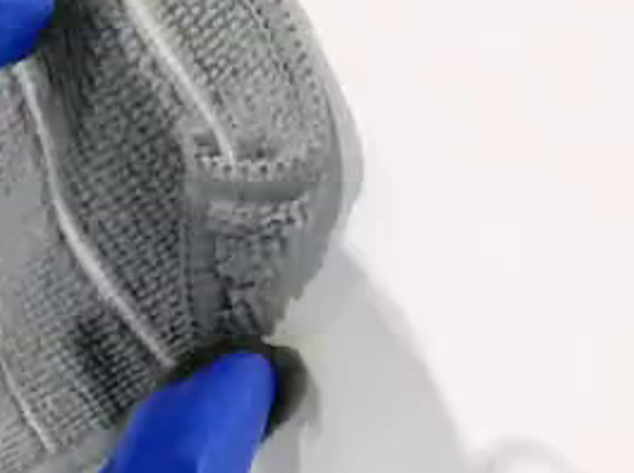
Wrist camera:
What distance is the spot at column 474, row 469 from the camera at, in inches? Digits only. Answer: 5.2
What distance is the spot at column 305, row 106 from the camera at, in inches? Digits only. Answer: 5.1
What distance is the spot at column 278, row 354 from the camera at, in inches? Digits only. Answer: 5.6
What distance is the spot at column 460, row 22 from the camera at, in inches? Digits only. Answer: 4.8
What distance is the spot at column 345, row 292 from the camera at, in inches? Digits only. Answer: 5.3
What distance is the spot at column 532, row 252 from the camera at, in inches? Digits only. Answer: 4.8
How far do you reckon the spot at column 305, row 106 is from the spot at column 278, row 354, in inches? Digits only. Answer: 1.3
